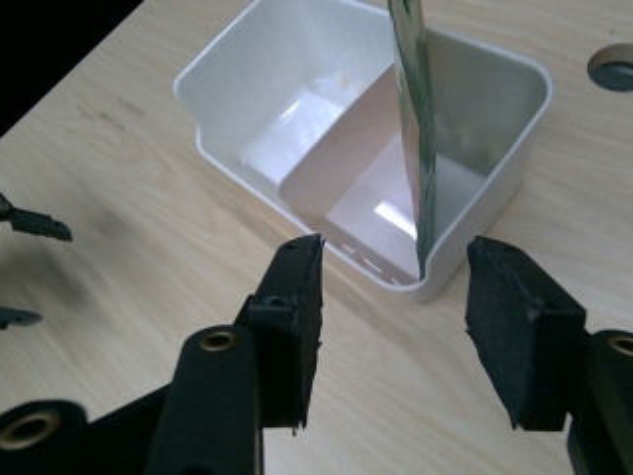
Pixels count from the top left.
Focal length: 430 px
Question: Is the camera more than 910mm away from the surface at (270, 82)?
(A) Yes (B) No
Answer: B

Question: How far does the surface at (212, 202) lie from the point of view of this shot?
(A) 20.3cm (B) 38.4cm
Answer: B

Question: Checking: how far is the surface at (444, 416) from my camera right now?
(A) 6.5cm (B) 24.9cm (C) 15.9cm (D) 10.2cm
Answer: B

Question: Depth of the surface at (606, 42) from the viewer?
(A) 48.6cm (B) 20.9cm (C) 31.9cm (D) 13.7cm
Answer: C

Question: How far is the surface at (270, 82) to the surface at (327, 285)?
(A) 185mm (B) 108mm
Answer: A

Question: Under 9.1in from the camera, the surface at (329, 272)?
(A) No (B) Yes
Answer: A

